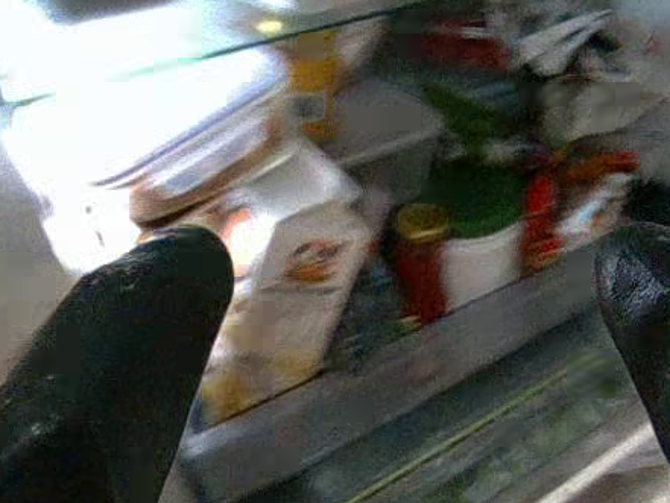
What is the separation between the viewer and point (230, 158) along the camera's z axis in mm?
345

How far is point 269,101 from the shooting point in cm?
34.5

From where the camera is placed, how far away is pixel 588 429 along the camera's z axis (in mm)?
516

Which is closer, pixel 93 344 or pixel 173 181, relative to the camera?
pixel 93 344

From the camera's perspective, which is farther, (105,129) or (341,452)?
(341,452)

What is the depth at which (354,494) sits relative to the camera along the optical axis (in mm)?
485

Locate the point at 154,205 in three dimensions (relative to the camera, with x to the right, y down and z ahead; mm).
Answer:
(-97, -25, 340)

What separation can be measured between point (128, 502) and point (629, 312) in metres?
0.070

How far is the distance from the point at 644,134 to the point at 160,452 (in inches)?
20.14

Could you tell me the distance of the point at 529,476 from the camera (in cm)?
49.0

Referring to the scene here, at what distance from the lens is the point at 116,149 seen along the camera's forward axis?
32.3cm

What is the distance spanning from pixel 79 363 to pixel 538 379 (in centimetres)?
53.8

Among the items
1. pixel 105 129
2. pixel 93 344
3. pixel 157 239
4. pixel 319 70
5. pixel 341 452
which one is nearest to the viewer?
pixel 93 344

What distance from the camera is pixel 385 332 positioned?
1.433 ft

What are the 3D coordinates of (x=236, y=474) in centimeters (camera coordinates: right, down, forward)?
(-6.8, 15.5, 43.7)

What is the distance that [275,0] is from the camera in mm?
291

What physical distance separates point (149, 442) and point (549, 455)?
1.620ft

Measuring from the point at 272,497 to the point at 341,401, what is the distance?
0.340 feet

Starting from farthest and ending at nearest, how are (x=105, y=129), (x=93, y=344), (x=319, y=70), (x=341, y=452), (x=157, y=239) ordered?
(x=341, y=452) > (x=319, y=70) > (x=105, y=129) > (x=157, y=239) > (x=93, y=344)

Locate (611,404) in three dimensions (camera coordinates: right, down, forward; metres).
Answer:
(0.244, 0.136, 0.532)

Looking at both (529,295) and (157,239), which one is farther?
(529,295)

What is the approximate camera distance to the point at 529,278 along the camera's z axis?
494 millimetres
